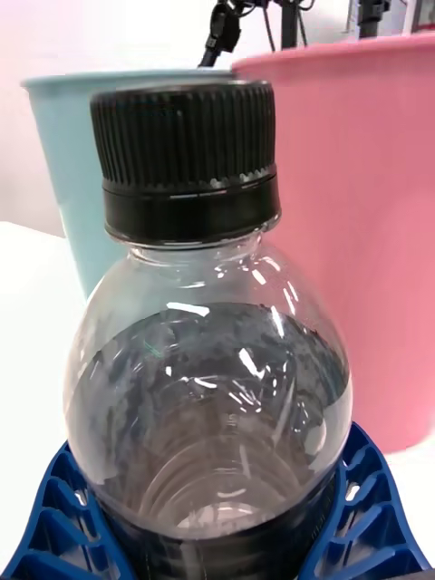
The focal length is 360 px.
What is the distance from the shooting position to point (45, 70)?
4.137 ft

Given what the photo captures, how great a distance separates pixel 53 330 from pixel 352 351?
301 millimetres

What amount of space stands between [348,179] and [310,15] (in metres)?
3.24

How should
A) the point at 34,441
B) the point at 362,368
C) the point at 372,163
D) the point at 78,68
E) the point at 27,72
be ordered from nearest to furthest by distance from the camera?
the point at 372,163 < the point at 362,368 < the point at 34,441 < the point at 27,72 < the point at 78,68

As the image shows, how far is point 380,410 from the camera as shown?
0.679 ft

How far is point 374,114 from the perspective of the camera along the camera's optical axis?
13.5 cm

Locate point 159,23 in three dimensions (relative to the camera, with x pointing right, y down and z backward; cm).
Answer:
(-24.3, -122.0, -158.7)

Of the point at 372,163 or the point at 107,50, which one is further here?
the point at 107,50

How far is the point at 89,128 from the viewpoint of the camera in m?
0.21

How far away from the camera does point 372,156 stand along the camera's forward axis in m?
0.14

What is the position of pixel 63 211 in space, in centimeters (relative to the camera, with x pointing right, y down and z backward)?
(-11.1, -6.0, -26.2)

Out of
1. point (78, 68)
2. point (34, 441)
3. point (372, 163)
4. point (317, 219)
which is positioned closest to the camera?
point (372, 163)

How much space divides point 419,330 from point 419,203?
6.7cm

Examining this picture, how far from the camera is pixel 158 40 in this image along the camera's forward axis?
160.1 centimetres

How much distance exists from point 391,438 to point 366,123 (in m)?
0.18

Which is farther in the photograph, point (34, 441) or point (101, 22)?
point (101, 22)

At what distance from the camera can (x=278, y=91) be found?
0.500 ft

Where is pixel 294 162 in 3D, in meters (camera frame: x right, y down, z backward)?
(0.036, -0.059, -0.161)

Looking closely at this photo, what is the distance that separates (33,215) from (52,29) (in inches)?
25.86

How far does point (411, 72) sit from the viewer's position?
0.408ft

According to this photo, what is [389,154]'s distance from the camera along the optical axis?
5.51 inches

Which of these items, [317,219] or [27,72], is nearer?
[317,219]
